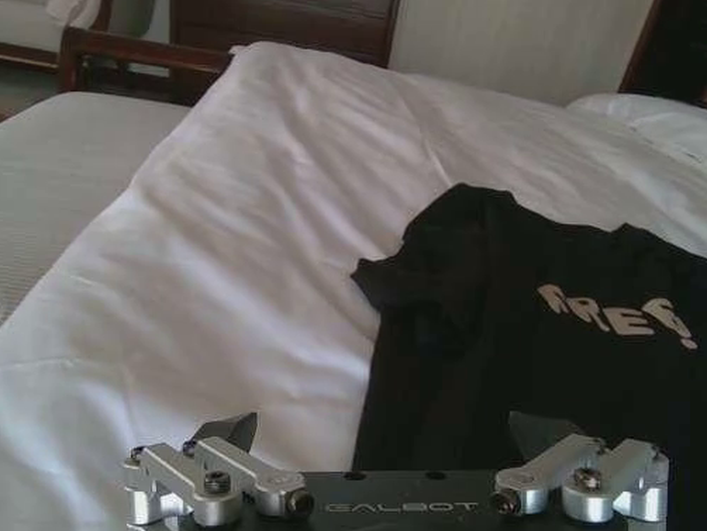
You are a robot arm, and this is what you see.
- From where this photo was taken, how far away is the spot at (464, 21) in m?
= 3.41
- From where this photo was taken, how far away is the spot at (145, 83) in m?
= 3.28
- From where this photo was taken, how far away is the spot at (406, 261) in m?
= 0.52
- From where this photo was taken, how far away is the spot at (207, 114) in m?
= 0.95
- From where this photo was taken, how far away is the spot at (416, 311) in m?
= 0.42
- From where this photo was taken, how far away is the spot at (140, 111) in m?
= 1.42
